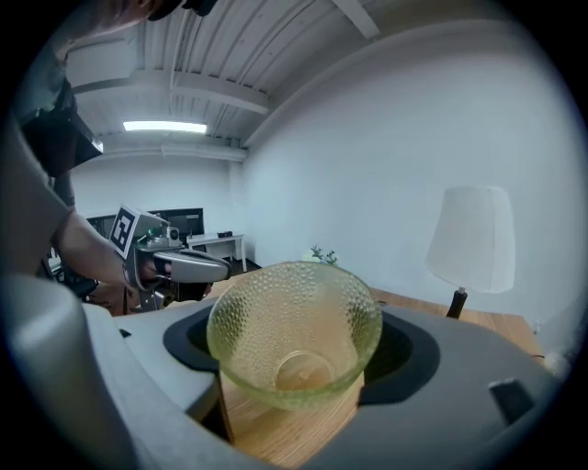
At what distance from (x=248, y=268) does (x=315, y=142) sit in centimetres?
217.9

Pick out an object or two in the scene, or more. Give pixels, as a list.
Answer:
- cup [295,335]

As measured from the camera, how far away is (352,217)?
99.2 centimetres

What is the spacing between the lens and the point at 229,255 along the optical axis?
286.6 centimetres

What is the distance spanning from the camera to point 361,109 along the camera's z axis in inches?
29.46

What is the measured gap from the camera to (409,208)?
0.682 m

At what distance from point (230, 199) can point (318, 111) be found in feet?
7.826

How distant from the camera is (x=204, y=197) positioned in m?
2.464

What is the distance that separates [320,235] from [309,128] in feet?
3.401

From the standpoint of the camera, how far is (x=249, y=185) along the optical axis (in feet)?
7.441

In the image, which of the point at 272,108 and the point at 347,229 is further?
the point at 272,108

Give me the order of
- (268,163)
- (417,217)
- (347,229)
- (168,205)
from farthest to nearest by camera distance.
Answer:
1. (168,205)
2. (268,163)
3. (347,229)
4. (417,217)

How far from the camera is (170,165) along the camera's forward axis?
1.974m

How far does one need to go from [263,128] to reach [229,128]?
0.870m

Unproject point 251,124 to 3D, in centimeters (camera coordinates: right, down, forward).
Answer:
(-67.8, -171.2, 186.6)

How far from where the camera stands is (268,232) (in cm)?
195.0

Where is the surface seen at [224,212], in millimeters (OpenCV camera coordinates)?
(-1444, -383, 2733)

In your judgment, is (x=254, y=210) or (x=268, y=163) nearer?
(x=268, y=163)
